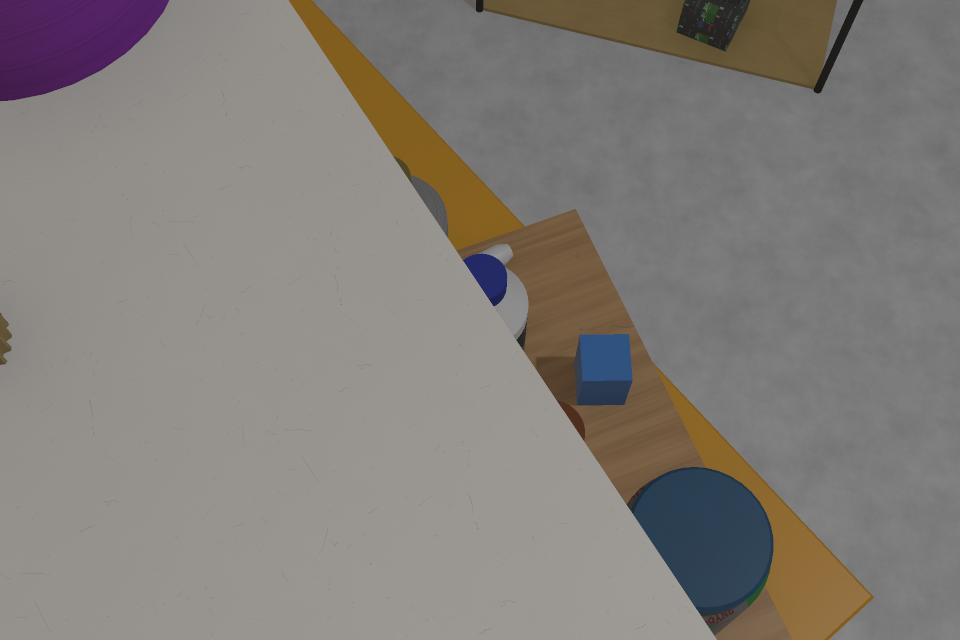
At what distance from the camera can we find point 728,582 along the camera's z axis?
580 millimetres

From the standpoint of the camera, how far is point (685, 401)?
74.1 centimetres

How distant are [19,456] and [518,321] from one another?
397mm

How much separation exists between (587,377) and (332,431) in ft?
1.335

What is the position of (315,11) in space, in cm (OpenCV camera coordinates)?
(-12.9, -24.1, 87.7)

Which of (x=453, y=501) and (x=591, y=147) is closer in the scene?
(x=453, y=501)

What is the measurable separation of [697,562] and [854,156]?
1.430 metres

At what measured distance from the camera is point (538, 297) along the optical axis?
0.772 metres

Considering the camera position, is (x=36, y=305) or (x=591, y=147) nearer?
(x=36, y=305)

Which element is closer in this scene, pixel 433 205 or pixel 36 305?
pixel 36 305

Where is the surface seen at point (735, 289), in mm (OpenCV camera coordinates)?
(400, -48, 1756)

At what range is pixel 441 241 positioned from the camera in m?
0.333

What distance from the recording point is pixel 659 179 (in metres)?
1.840

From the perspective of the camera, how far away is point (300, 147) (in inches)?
13.64

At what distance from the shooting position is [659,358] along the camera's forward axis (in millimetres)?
1706

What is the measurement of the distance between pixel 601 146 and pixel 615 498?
1611mm

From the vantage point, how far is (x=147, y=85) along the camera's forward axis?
1.168ft
